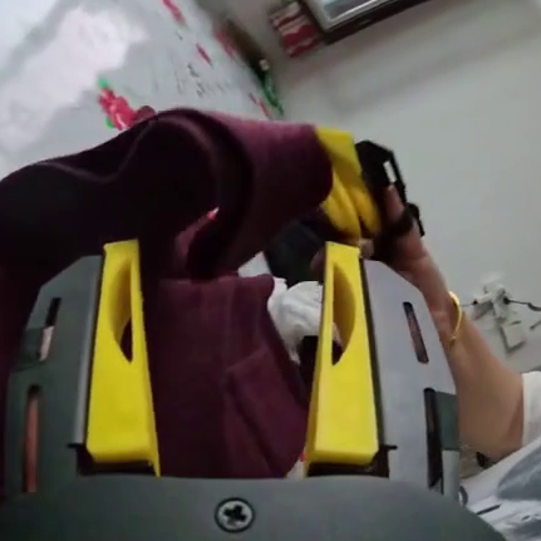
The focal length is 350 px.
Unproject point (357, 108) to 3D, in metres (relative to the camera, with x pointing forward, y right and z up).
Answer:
(1.966, 0.537, 0.965)

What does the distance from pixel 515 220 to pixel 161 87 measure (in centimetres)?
185.2

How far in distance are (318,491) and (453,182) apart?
206.1 cm

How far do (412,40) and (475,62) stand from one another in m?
0.411

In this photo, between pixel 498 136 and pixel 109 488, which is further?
pixel 498 136

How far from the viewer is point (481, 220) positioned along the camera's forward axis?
5.654 ft

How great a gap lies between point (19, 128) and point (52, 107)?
7.3cm

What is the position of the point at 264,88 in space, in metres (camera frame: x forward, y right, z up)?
(2.037, -0.026, 1.138)

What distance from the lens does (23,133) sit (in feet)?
0.941

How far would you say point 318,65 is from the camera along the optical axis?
2.041 m

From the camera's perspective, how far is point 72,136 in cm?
35.7

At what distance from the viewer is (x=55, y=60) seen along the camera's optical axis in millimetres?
363

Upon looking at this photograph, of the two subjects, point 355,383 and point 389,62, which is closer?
point 355,383

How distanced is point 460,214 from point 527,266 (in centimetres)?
47.5

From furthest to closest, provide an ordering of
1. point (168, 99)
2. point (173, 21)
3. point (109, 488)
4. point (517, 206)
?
point (517, 206)
point (173, 21)
point (168, 99)
point (109, 488)

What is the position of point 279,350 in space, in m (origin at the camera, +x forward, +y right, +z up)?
(0.569, 0.015, -0.130)

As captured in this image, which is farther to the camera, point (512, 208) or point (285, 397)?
point (512, 208)

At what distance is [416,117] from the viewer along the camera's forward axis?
72.49 inches

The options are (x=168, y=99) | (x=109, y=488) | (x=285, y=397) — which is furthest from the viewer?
(x=168, y=99)

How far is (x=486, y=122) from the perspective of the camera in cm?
169.6

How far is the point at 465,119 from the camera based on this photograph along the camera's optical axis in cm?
174.0

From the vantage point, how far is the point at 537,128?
1.584m

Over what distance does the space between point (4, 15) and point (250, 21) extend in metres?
1.933
